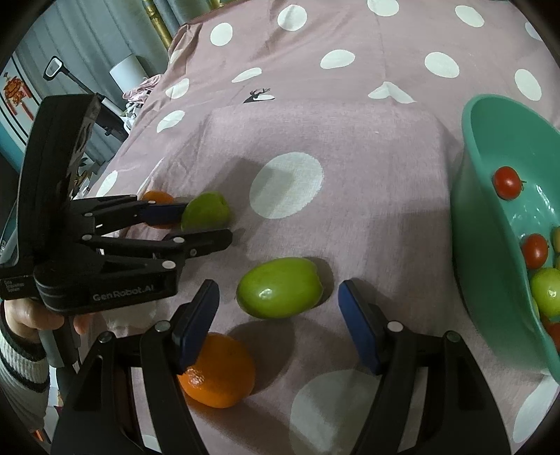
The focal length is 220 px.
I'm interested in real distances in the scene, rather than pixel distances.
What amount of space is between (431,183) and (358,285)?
8.4 centimetres

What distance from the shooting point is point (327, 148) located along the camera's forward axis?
0.186 metres

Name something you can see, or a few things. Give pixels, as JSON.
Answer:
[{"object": "green bowl", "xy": [469, 217]}]

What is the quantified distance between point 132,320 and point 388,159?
0.252 m

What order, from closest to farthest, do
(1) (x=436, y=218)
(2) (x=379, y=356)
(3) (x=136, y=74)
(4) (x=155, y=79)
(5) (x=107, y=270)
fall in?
(2) (x=379, y=356), (5) (x=107, y=270), (1) (x=436, y=218), (4) (x=155, y=79), (3) (x=136, y=74)

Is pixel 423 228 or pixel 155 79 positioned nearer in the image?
pixel 423 228

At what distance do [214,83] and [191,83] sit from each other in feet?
0.261

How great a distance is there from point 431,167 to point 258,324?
0.533 ft

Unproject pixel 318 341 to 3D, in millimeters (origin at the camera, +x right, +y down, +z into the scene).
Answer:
(22, 67, 113)

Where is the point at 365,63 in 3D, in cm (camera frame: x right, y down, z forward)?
(14.8, -28.9, 27.2)

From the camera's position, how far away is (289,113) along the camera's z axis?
21.1cm

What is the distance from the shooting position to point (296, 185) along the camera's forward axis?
181mm

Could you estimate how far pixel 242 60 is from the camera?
15.81 inches

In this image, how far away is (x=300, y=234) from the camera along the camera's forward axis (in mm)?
156

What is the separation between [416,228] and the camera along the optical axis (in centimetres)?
11.0

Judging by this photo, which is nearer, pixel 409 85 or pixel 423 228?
pixel 423 228

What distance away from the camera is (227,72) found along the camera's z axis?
416mm

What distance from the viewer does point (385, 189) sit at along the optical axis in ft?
0.451
